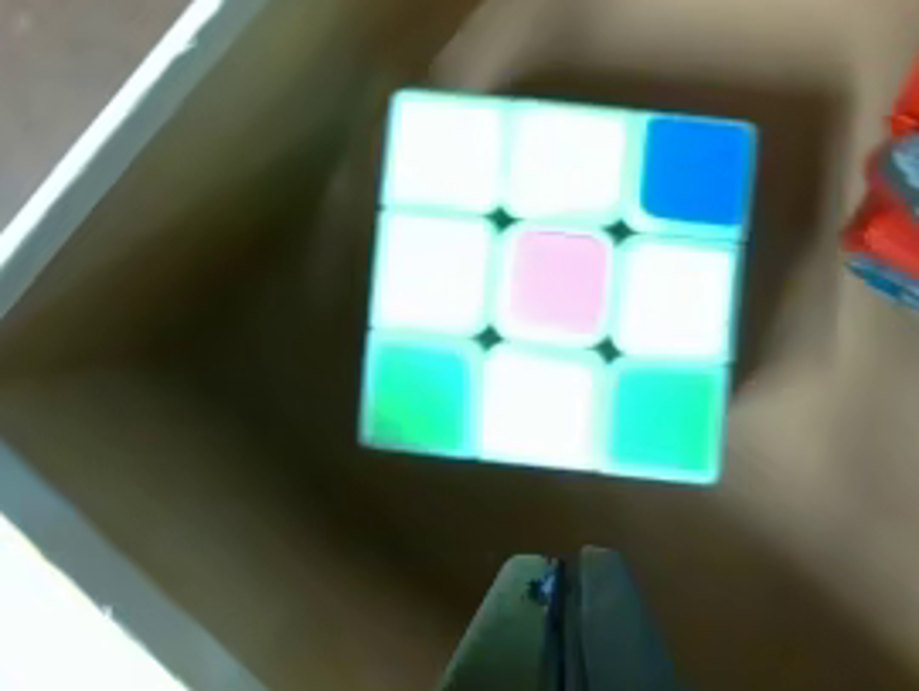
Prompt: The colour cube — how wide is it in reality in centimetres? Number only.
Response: 5.6

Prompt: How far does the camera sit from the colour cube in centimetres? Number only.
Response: 17.1

